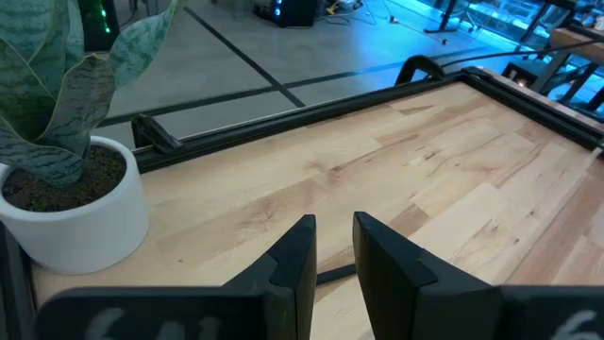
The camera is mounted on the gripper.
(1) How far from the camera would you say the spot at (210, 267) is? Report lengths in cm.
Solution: 27.7 centimeters.
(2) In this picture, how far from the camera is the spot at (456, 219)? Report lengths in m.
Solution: I'd estimate 0.385 meters.
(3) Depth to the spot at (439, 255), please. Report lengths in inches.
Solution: Roughly 13.3 inches.
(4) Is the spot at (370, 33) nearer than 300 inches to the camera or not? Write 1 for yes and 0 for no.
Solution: 1
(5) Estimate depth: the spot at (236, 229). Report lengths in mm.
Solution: Somewhere near 314 millimeters.
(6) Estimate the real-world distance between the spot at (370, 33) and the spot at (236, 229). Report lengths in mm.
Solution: My estimate is 3907 millimeters.
